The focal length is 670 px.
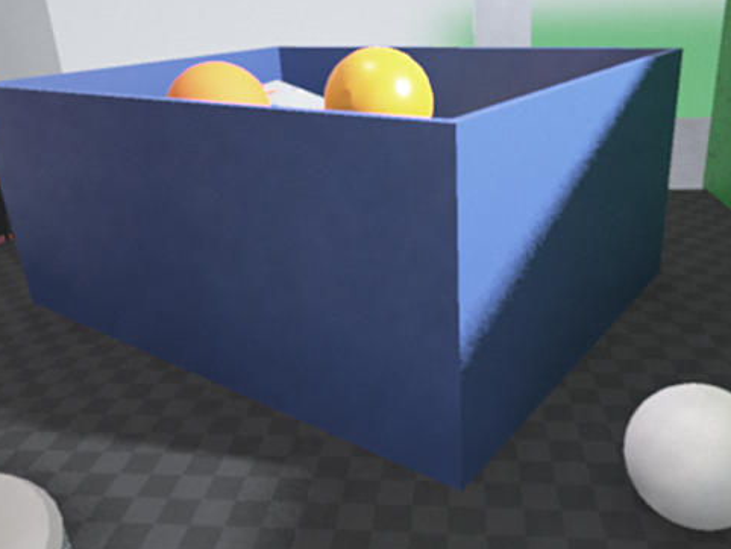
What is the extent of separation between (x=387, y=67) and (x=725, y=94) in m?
0.446

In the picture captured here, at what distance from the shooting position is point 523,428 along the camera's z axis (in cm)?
35.2

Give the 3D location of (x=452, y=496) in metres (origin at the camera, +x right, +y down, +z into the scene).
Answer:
(0.040, 0.102, 0.309)

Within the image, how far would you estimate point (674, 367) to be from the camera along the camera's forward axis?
395 millimetres

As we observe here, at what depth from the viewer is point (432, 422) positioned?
308 millimetres

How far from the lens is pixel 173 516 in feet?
1.023

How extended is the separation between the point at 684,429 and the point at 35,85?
0.493 metres

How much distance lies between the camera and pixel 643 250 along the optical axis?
475 mm

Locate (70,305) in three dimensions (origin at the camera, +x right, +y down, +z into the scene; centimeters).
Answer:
(-21.8, 2.3, 50.8)

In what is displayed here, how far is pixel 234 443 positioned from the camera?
14.12 inches

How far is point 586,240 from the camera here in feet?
1.239

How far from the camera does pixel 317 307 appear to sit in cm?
33.1

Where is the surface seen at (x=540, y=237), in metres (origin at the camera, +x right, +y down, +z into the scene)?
(0.086, -0.018, 0.327)

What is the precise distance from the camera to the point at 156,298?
425mm

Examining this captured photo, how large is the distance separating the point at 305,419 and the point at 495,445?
4.10 inches
